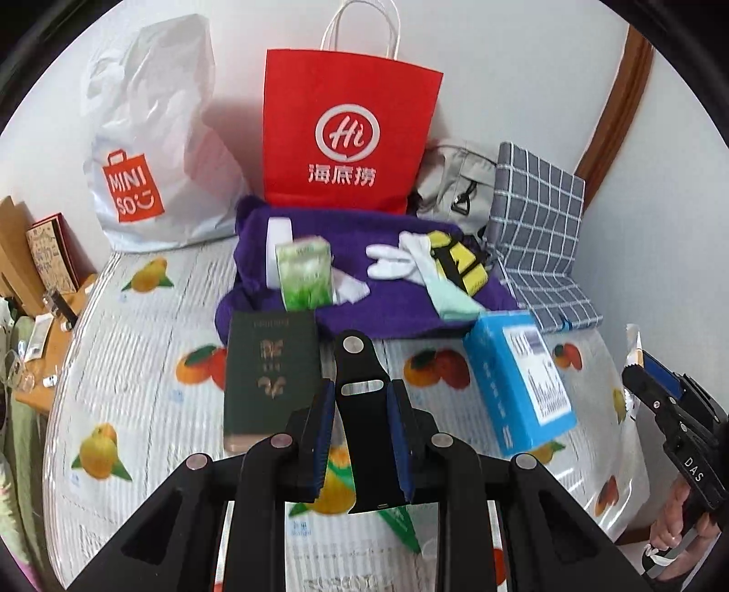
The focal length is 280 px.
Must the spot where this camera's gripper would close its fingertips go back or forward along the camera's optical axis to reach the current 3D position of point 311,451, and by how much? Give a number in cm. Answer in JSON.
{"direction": "back", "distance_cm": 5.6}

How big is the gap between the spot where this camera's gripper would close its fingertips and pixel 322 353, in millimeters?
166

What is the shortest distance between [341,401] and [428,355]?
0.719 feet

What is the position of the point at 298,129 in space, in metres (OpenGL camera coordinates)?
(-0.080, 0.244, -0.301)

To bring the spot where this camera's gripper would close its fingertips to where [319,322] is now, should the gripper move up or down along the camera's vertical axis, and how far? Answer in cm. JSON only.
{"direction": "up", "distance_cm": 2.9}

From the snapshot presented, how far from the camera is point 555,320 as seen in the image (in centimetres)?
36.5

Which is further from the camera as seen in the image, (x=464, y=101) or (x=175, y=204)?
(x=464, y=101)

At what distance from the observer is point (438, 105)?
0.378 m

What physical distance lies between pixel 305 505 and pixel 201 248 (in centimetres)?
35.4

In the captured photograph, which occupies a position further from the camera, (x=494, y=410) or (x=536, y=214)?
(x=536, y=214)

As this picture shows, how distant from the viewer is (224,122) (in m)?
0.339

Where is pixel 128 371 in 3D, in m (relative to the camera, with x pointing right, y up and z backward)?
(-0.257, -0.061, -0.228)

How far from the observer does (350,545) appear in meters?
0.181

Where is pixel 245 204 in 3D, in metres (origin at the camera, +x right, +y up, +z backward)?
(-0.166, 0.163, -0.361)

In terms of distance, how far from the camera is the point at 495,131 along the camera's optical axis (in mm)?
420

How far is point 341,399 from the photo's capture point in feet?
0.376

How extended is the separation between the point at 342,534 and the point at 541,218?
528 millimetres

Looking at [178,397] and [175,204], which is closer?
[178,397]

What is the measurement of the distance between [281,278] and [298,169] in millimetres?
182

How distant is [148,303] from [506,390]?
0.428 m

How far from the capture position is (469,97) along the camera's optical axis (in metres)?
0.362

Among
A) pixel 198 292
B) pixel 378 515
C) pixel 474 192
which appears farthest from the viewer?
pixel 474 192

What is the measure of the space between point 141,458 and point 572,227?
29.63 inches

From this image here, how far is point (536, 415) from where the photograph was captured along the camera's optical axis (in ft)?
0.732

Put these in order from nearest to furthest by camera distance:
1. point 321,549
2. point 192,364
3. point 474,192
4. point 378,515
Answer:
point 321,549, point 378,515, point 192,364, point 474,192

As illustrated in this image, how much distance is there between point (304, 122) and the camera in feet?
0.965

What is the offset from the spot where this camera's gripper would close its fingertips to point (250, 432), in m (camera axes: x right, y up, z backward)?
(-0.076, -0.047, -0.044)
